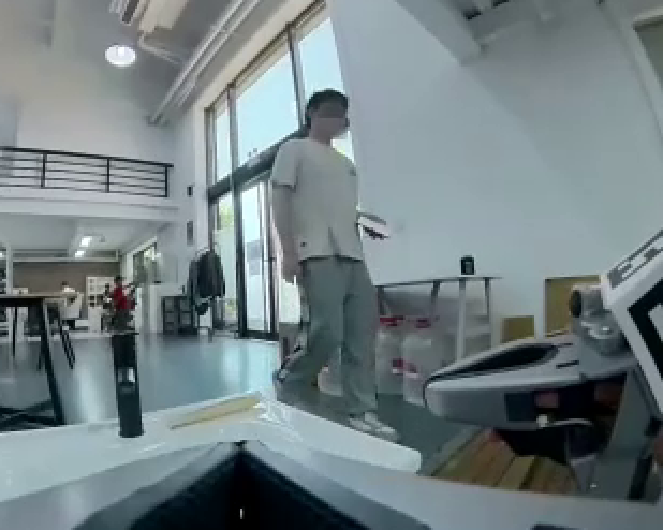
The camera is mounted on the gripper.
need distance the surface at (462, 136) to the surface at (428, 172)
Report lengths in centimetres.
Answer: They're about 37.6 centimetres apart.
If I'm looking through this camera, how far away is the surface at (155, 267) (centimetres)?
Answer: I'd estimate 588.2 centimetres.
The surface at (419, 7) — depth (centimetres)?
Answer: Its depth is about 174.9 centimetres.
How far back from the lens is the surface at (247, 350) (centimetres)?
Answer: 374.5 centimetres from the camera.
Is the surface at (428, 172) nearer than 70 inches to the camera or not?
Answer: No.
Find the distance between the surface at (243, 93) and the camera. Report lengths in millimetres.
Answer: Approximately 4801 millimetres.
